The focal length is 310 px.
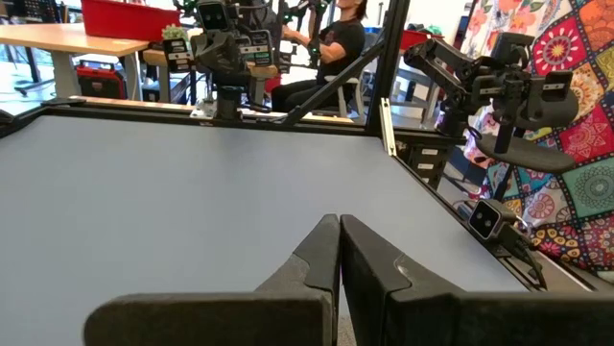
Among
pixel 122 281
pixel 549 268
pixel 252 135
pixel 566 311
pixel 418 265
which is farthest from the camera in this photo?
pixel 252 135

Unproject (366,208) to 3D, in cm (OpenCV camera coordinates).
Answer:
(8.6, 4.7, 46.7)

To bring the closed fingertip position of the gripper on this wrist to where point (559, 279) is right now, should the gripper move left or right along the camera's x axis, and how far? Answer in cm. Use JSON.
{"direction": "right", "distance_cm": 29.1}

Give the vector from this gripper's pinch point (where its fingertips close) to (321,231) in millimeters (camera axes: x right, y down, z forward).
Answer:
(-7, -3, -19)

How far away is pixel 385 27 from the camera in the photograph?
0.72 metres

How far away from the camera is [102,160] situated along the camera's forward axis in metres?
0.49

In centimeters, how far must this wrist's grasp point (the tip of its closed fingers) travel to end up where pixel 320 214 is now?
32.5

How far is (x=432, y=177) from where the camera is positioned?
822mm

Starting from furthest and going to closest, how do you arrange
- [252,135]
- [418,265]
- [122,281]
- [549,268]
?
[252,135] → [549,268] → [122,281] → [418,265]

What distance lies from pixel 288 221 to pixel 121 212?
8.03 inches

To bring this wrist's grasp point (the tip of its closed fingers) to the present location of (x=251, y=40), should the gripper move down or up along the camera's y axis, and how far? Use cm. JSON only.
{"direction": "up", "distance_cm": 24.6}

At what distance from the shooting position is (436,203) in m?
0.51

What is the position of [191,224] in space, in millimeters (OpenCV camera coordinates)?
(-142, 57, 372)

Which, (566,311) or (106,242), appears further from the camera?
(106,242)

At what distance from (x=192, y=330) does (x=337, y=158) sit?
61.1 centimetres

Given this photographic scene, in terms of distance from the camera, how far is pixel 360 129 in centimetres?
81.5

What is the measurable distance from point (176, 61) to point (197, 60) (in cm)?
8.6

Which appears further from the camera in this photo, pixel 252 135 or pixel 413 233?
pixel 252 135

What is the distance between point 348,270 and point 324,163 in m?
0.52

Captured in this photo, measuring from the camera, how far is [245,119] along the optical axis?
0.73 metres

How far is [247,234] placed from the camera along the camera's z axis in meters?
0.37

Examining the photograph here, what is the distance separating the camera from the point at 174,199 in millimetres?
418

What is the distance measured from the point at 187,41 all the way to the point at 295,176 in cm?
29.4

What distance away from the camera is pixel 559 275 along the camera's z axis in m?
0.38

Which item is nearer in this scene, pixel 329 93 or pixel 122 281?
pixel 122 281

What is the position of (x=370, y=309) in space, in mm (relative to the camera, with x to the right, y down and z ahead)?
(14, 30, 70)

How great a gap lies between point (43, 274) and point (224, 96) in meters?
0.50
